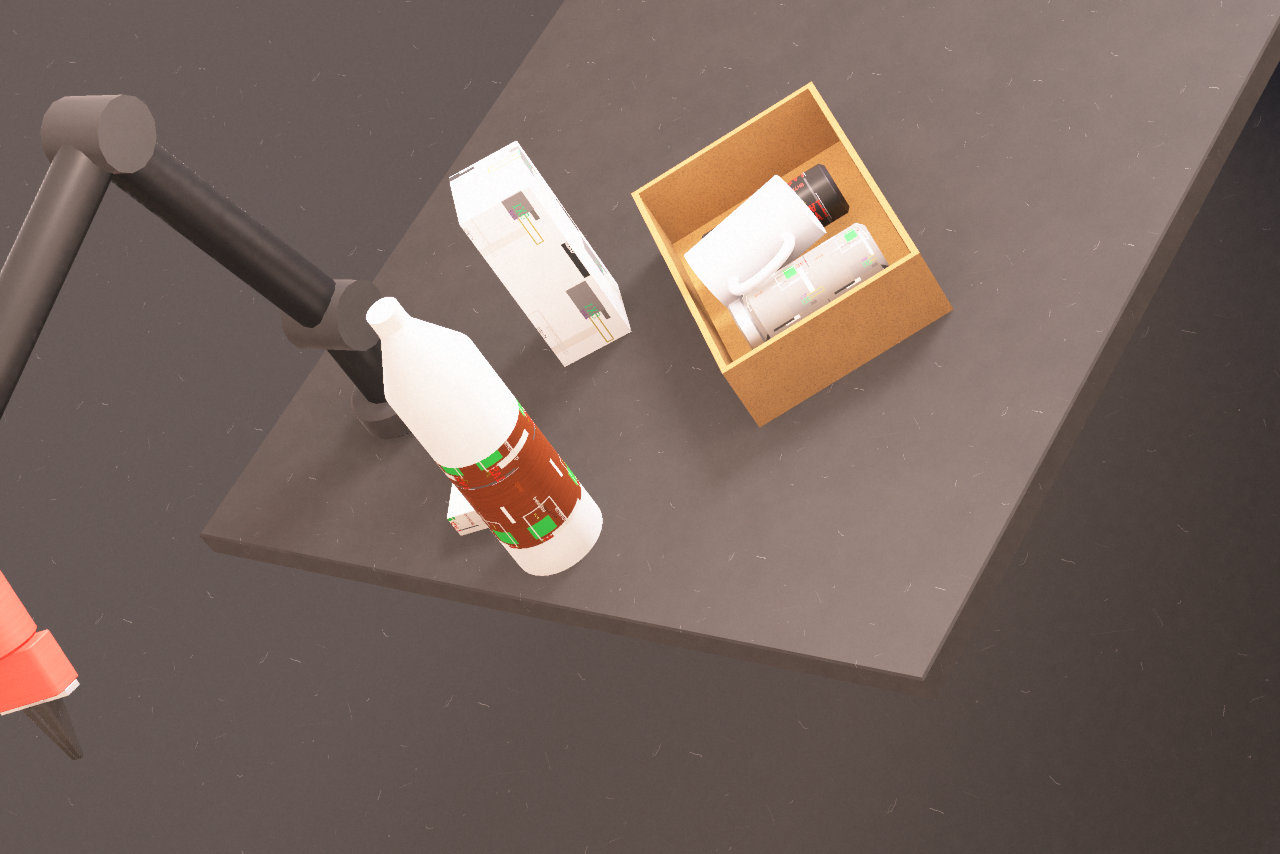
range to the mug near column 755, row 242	270 centimetres
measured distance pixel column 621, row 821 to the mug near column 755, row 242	107 centimetres
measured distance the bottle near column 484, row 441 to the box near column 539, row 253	27 centimetres
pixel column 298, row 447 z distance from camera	297 centimetres
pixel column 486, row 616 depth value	390 centimetres
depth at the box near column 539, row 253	277 centimetres
